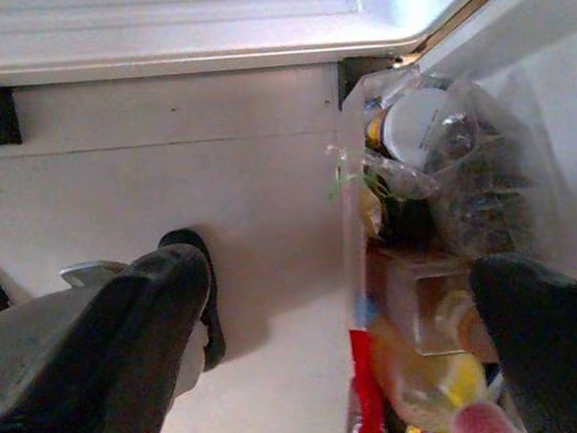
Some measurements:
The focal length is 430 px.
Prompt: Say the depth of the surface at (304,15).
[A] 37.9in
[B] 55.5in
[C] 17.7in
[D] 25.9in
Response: [C] 17.7in

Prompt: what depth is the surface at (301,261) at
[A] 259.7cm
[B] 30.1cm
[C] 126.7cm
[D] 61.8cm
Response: [D] 61.8cm

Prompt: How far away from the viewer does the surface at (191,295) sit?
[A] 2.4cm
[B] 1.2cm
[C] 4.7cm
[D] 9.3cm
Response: [D] 9.3cm

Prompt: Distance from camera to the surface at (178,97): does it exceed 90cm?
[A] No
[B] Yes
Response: [A] No

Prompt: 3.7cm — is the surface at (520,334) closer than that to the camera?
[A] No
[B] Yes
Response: [A] No

